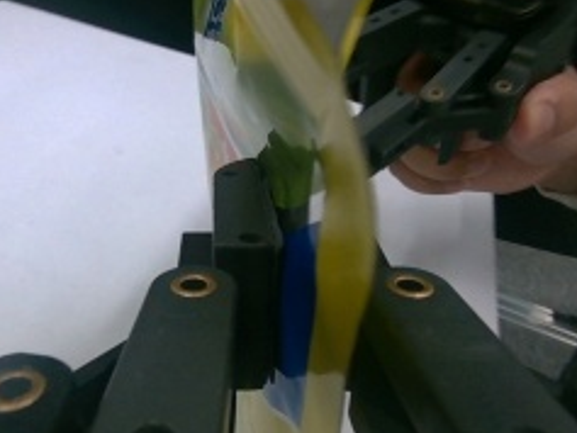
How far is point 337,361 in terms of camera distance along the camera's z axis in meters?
0.082

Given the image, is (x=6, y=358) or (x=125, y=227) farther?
(x=125, y=227)

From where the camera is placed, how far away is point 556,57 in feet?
0.704

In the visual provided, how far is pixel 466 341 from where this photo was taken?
0.223ft

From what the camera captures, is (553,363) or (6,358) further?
(553,363)

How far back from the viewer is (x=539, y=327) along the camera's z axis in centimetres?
140.0

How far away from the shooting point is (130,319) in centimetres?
24.7

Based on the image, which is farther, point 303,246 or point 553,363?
point 553,363

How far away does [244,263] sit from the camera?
0.084 meters

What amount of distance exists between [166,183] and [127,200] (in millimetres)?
33

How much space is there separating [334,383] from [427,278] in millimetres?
22

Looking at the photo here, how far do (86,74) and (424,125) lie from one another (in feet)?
1.170

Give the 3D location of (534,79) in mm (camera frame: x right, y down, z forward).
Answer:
(94, -53, 214)

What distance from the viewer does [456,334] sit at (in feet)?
0.228

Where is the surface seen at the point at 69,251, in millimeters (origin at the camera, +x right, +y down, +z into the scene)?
(-118, 19, 273)

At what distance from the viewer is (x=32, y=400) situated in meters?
0.056

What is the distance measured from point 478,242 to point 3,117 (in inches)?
13.64
